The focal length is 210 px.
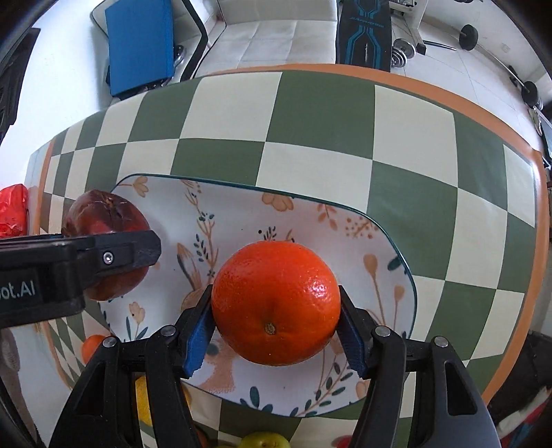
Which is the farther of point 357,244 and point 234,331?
point 357,244

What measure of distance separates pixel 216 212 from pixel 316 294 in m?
0.088

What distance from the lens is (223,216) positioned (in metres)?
0.138

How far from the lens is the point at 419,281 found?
5.00 inches

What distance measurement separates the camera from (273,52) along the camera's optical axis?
44.6 cm

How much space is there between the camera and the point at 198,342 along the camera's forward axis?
0.074 m

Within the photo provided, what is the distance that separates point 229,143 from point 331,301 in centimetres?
13.2

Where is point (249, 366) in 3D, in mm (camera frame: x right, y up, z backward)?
(-19, -103, -140)

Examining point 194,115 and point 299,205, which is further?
point 194,115

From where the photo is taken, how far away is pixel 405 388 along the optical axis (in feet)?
0.411

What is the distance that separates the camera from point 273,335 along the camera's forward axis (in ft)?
0.262

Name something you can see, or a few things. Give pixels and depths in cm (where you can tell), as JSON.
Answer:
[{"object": "red bag", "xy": [13, 209]}, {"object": "apple", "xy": [103, 213], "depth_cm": 8.4}, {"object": "plate", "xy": [242, 207], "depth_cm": 13.0}]

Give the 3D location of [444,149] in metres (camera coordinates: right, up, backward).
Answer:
(0.138, 0.068, -0.120)

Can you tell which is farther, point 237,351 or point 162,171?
point 162,171

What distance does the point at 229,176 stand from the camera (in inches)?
5.94

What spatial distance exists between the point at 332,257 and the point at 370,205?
46mm

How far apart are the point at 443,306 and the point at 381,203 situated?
100 millimetres

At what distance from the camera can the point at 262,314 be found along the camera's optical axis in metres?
0.080
